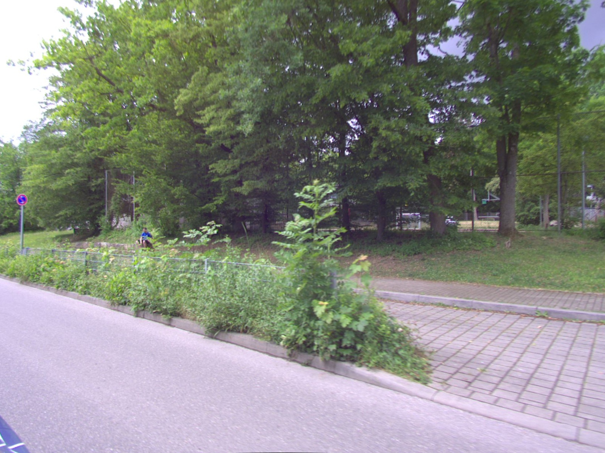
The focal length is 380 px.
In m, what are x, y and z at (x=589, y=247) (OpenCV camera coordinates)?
(8.91, 0.63, 12.20)

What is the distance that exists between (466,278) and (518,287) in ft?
3.95

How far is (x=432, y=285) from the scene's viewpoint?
886 centimetres

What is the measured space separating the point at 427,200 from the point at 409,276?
2.44m

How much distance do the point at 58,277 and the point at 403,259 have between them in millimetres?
9454

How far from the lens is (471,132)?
36.1 feet

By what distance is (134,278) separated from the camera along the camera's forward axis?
7094mm

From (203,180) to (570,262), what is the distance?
14.6 m

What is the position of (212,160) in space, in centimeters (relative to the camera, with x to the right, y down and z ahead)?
(-396, -281, 1638)

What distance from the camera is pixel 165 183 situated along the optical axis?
15.6m

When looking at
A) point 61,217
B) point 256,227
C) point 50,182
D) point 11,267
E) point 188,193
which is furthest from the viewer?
point 61,217

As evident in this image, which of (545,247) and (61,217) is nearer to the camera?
(545,247)

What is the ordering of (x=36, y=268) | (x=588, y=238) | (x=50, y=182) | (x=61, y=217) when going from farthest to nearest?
(x=61, y=217)
(x=50, y=182)
(x=588, y=238)
(x=36, y=268)

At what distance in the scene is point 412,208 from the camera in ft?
40.4

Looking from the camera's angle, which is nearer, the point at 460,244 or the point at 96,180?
the point at 460,244

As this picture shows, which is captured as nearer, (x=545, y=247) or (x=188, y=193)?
(x=545, y=247)

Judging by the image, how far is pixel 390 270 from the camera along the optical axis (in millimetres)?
11138

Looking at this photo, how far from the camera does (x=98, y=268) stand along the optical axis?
9.00m

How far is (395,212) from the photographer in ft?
46.2

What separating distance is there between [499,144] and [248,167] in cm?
945

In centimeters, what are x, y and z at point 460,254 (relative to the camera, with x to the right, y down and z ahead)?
(478, 82, 1169)

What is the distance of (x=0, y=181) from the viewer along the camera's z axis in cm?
5386

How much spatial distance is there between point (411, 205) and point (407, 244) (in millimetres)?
2442
